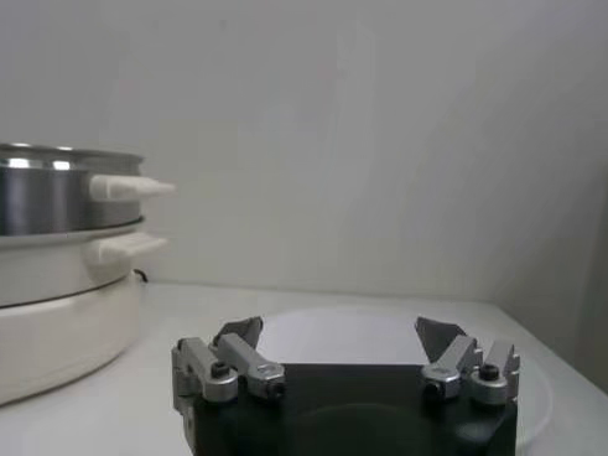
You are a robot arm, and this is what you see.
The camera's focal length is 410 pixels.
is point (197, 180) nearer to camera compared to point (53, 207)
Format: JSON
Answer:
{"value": false}
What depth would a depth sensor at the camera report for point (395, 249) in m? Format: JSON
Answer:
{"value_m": 0.736}
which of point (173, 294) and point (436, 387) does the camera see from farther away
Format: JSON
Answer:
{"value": "point (173, 294)"}
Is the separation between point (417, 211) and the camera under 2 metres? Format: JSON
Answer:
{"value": true}
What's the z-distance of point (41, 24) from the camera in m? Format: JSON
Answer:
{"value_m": 0.731}
